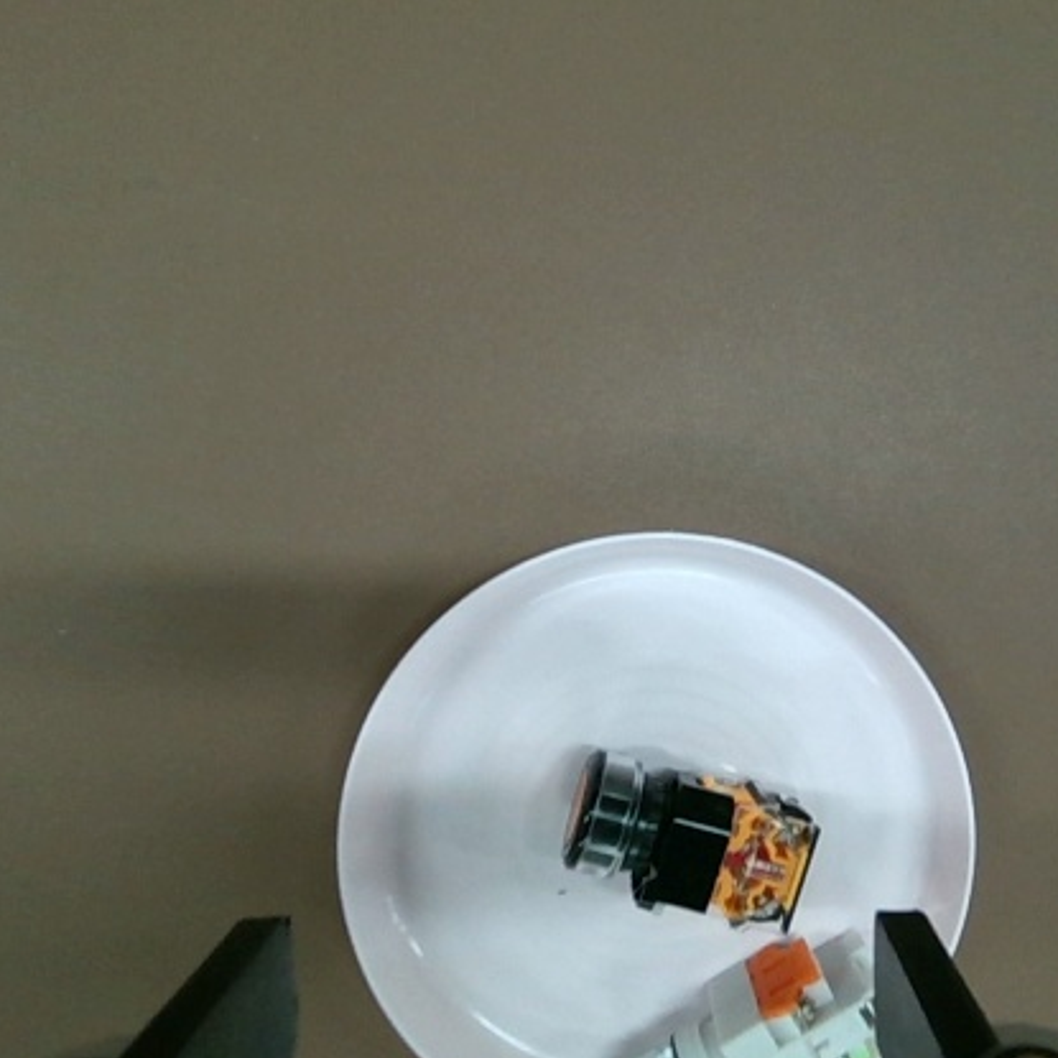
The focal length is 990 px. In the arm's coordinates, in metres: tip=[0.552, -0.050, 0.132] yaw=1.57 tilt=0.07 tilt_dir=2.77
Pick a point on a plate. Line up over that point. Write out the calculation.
Plate: at (684, 651)
Spot straight below the gripper: (596, 761)
Gap right in the picture ≈ 0.027 m
Gap up in the picture ≈ 0.030 m
Picture right, in the arm's axes = (cos(yaw), sin(yaw)) = (cos(1.57), sin(1.57)) = (0.001, 1.000)
Picture up, in the arm's axes = (-sin(yaw), cos(yaw)) = (-1.000, 0.001)
Move = gap right × picture right + gap up × picture up = 0.027 × (0.001, 1.000) + 0.030 × (-1.000, 0.001) = (-0.030, 0.027) m
Goal = tip + move = (0.552, -0.050) + (-0.030, 0.027) = (0.522, -0.023) m
Distance to move = √((-0.030)² + 0.027²) = 0.040 m
Already lined up (within 0.02 m)? 0.040 ≥ 0.02, so no
